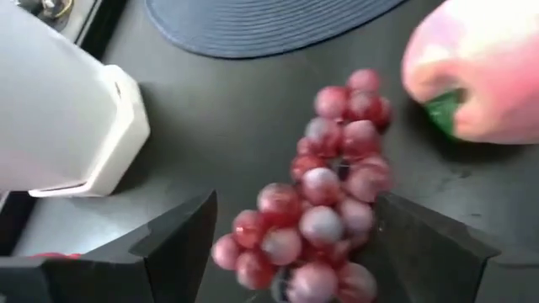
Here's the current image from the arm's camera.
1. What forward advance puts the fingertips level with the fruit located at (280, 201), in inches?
0.5in
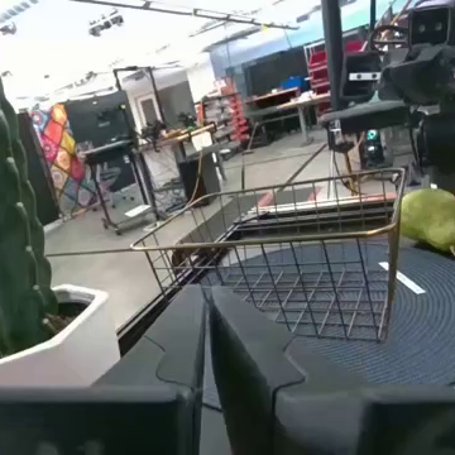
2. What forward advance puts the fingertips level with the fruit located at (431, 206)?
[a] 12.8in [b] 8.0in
[a] 12.8in
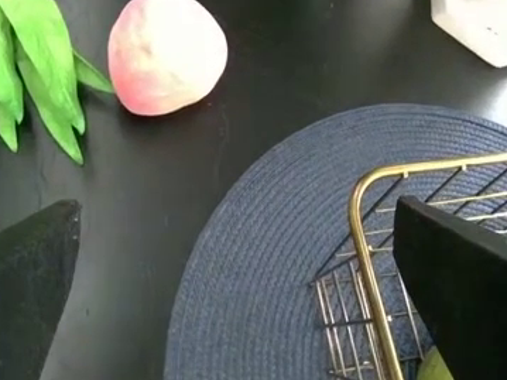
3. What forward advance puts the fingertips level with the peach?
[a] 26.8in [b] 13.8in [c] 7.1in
[c] 7.1in
